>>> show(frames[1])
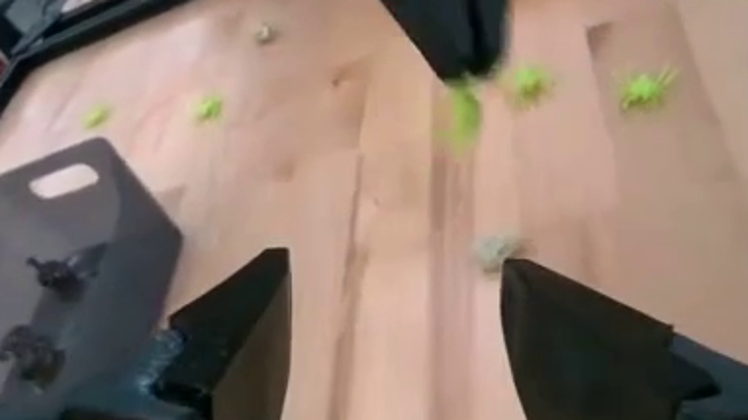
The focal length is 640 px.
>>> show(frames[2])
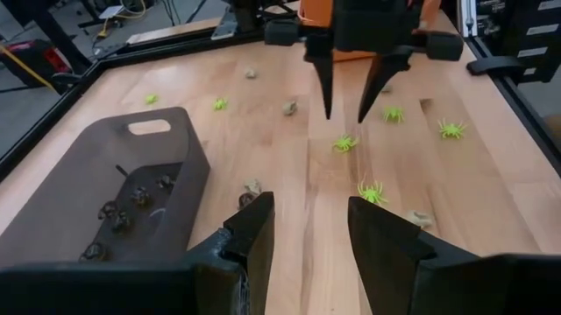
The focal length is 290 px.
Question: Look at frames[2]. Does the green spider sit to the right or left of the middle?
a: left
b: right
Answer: b

